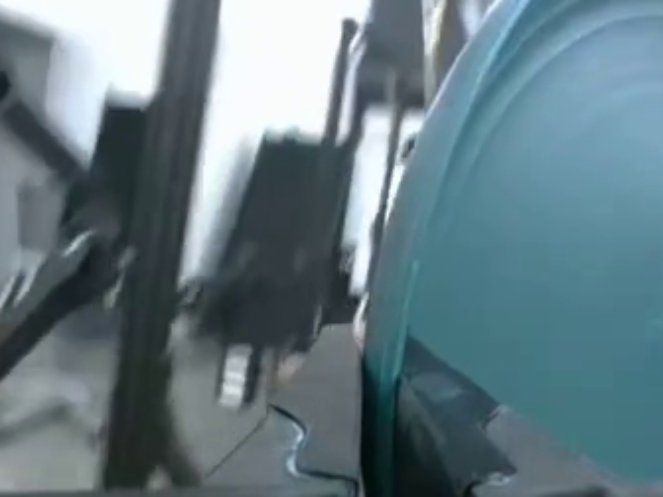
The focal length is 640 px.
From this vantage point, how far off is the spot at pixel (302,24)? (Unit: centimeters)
225.8 cm
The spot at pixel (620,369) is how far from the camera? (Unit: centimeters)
14.8 cm
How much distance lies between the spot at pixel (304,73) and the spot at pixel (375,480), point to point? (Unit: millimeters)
2262 mm
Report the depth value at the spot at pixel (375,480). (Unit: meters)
0.091 m
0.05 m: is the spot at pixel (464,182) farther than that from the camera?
Yes
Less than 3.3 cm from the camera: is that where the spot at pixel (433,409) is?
No
